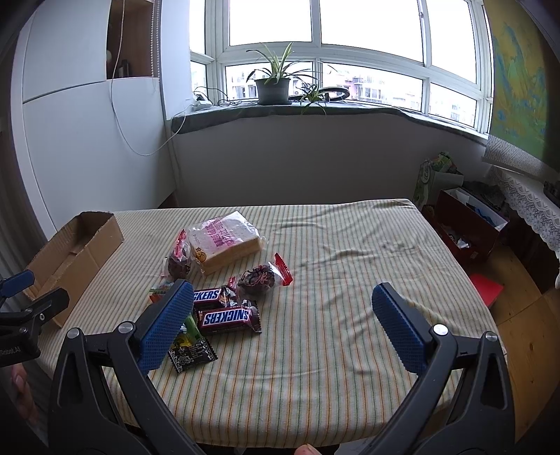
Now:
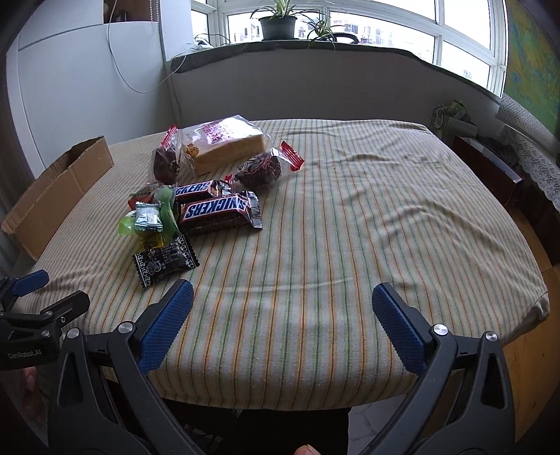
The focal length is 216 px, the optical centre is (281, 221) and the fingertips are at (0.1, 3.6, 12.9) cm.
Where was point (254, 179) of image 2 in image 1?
[253, 289]
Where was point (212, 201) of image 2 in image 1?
[224, 312]
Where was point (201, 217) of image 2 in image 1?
[216, 325]
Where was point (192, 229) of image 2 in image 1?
[209, 332]
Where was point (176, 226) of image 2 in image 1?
[198, 330]
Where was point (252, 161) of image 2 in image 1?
[251, 272]
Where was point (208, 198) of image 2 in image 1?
[220, 307]
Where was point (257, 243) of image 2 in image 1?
[258, 344]
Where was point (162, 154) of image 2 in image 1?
[175, 261]
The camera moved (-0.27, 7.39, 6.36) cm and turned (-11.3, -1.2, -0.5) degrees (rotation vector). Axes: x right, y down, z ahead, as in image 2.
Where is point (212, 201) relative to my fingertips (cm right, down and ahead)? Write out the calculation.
In image 1: (224, 312)
Lens distortion: too large to triangulate
Depth ≈ 17.8 cm
Right of the camera = (x - centre x) · depth / focal length = (212 - 281) · 17.8 / 216 = -5.7 cm
Down from the camera = (y - centre y) · depth / focal length = (201 - 221) · 17.8 / 216 = -1.6 cm
From the fingertips = (right, down, depth) - fingertips = (-5.7, -1.6, 17.8) - (0.1, 3.6, 12.9) = (-5.8, -5.2, 4.9) cm
Between the fingers? no
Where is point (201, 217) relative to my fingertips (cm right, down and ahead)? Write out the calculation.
In image 1: (216, 325)
Lens distortion: too large to triangulate
Depth ≈ 16.9 cm
Right of the camera ≈ -6.5 cm
Down from the camera ≈ -0.3 cm
From the fingertips = (right, down, depth) - fingertips = (-6.5, -0.3, 16.9) - (0.1, 3.6, 12.9) = (-6.6, -3.9, 4.0) cm
Between the fingers? no
